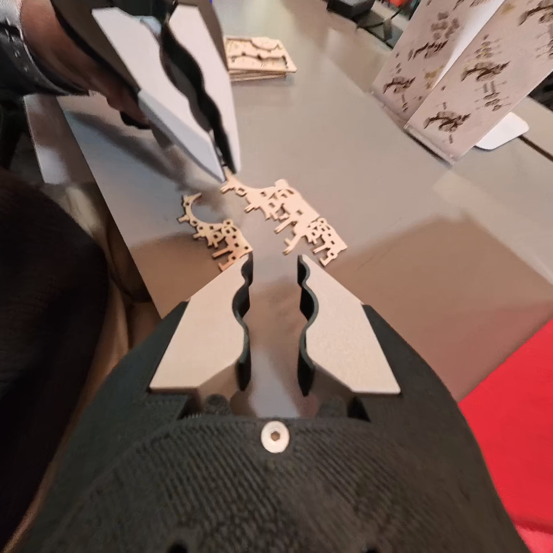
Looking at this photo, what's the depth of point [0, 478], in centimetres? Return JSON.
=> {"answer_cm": 14.0}
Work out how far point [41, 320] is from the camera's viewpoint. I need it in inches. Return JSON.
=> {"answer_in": 6.7}
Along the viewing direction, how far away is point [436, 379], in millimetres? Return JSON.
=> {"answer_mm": 66}
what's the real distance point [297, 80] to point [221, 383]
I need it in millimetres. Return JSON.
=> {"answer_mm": 440}
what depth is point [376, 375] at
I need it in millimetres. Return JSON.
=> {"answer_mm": 67}
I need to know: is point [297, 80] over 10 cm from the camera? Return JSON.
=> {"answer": true}
